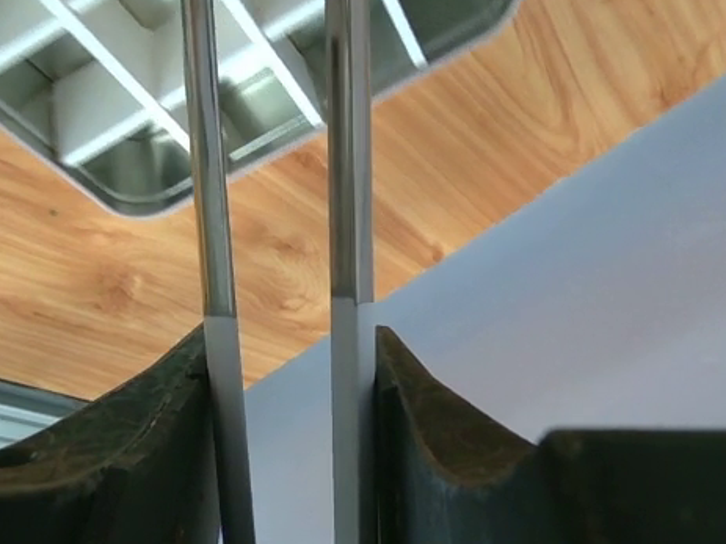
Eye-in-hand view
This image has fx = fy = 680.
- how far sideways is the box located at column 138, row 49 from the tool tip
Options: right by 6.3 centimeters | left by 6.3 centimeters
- left by 6.3 centimeters
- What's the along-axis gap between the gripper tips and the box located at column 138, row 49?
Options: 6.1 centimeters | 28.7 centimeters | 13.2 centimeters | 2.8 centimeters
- 13.2 centimeters
